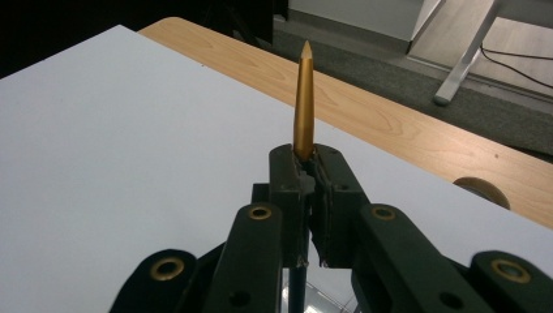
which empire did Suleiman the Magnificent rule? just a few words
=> The Ottoman Empire
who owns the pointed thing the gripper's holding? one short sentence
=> Can't tell who owns it from the photo.
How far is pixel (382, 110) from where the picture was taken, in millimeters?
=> 345
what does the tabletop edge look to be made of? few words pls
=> Light wood or wood laminate
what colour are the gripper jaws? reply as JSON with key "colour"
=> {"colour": "black"}
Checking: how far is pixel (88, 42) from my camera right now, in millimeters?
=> 423
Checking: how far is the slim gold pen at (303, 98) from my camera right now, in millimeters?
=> 95
